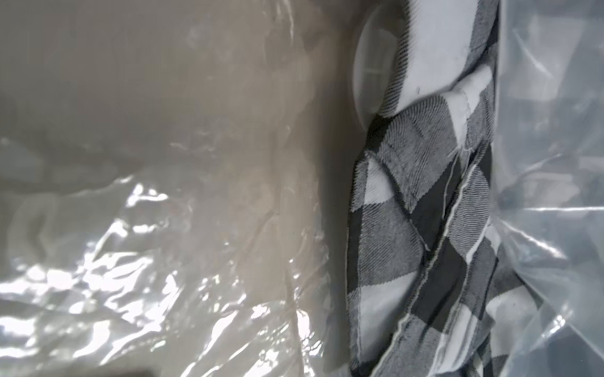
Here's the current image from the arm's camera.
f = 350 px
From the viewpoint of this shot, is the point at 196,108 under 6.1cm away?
no

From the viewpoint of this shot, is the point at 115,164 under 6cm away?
no

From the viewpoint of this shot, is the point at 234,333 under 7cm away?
no

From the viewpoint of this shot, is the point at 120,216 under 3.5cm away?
no

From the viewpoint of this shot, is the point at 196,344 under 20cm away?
yes

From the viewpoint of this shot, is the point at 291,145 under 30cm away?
yes

